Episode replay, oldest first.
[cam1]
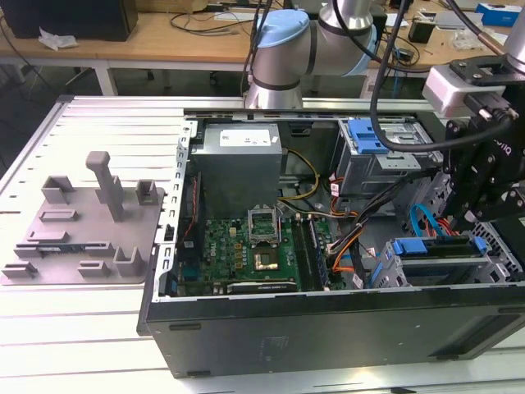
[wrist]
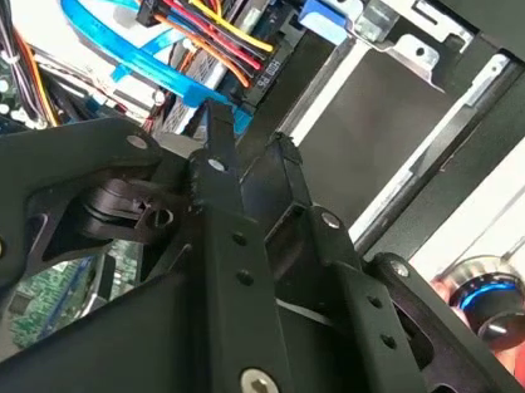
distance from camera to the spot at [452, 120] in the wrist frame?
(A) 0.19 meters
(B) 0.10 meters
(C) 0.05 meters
(A)
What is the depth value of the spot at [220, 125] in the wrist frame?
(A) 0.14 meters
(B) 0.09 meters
(A)
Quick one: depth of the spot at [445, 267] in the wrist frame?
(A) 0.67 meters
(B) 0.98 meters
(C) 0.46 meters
(C)
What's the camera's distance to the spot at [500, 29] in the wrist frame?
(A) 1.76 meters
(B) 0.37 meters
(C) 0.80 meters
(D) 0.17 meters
(D)
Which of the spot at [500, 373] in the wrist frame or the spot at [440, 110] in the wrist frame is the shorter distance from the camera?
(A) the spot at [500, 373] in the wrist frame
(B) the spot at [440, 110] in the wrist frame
(A)
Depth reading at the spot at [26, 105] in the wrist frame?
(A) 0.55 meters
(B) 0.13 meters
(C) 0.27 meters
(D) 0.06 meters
(C)
